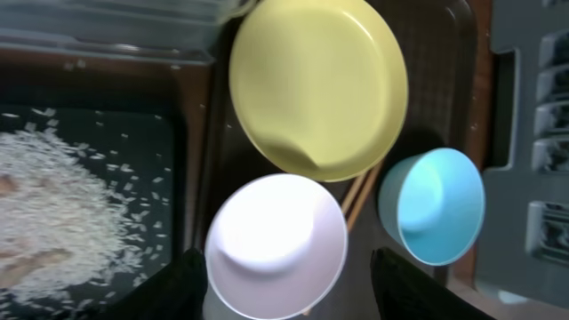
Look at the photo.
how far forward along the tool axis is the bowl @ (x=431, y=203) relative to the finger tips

Approx. 216 millimeters.

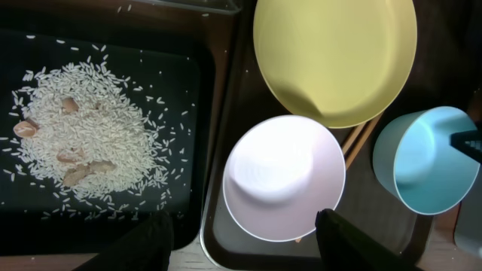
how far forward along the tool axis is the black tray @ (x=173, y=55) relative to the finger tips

Approx. 170 millimeters.

